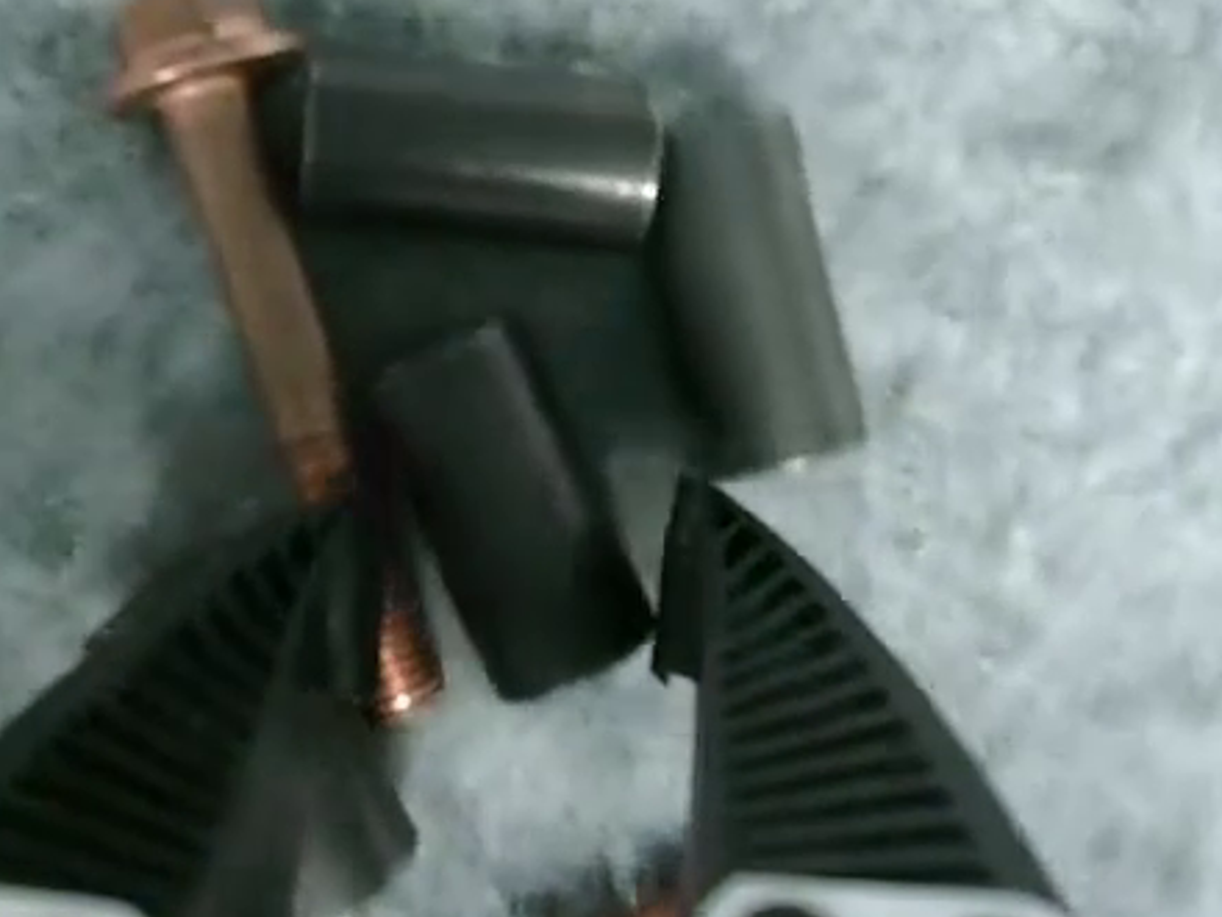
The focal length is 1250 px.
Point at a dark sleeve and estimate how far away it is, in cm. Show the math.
Pixel: (492, 454)
Endpoints: (434, 343), (592, 674)
Span in the image = √((592 − 434)² + (674 − 343)²) = 367 px
True span ≈ 3.5 cm
Depth = focal length × true span ÷ span in the image = 1250 × 3.5 ÷ 367 = 11.9 cm
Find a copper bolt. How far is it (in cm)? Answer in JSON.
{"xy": [243, 232], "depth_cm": 12.1}
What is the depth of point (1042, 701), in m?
0.134
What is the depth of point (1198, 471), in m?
0.138
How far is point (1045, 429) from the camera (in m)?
0.136
